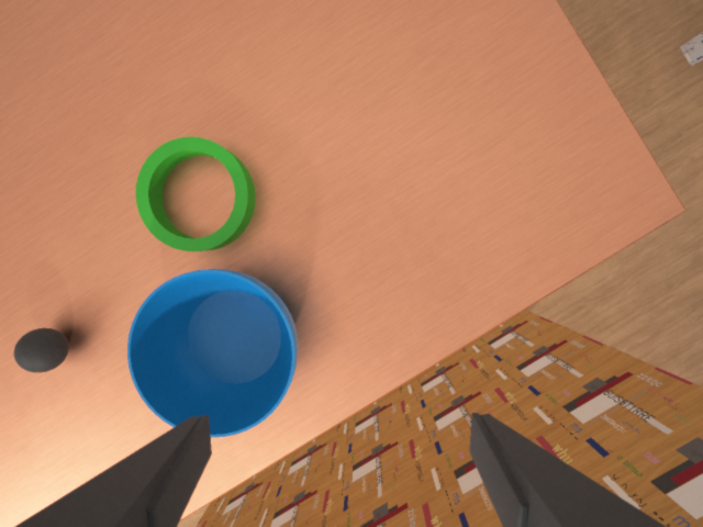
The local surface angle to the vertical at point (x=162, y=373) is 18°.
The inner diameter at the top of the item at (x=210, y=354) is 129 mm.
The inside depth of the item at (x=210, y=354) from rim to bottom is 57 mm.
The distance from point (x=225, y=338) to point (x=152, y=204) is 136 mm.
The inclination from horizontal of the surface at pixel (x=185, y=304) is 53°.
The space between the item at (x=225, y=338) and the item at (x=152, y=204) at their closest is 21 mm.
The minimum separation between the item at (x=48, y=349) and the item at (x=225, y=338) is 88 mm.
